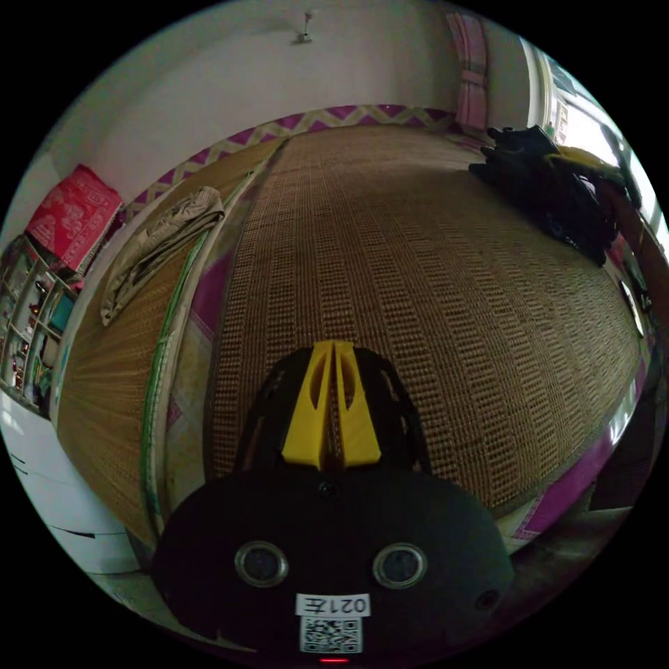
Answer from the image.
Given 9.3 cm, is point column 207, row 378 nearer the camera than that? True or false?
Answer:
false
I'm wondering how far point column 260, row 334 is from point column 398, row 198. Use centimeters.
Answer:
around 29.0 cm
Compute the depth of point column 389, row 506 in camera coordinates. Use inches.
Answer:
around 1.6 in
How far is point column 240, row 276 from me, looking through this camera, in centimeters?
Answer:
around 22.0 cm
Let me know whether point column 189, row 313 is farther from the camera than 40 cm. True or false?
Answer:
false
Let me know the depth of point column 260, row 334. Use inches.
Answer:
around 7.1 in
